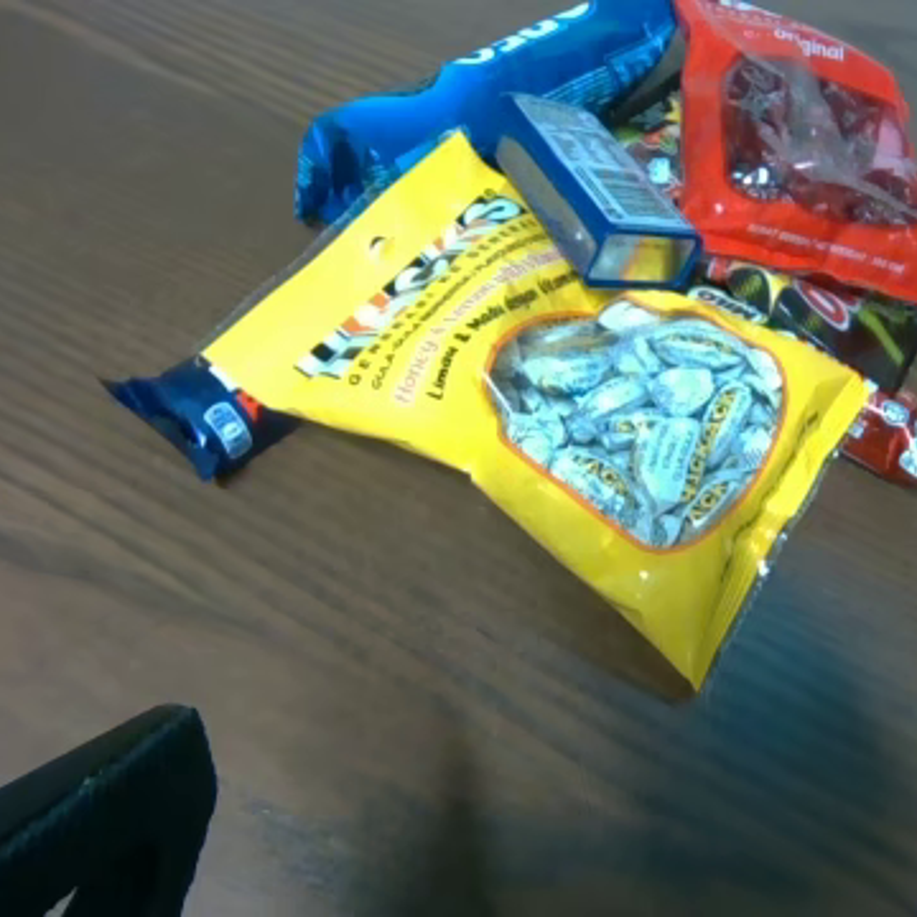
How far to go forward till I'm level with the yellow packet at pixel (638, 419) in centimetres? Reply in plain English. Measured along the approach axis, the fingertips are short of the yellow packet at pixel (638, 419) by 13.5 centimetres.
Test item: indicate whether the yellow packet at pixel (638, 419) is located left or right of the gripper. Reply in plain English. To bring the tool in line with the yellow packet at pixel (638, 419), nudge it right.
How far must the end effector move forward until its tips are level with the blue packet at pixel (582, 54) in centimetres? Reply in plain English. The approach depth from the fingertips to the blue packet at pixel (582, 54) is about 27.1 centimetres.
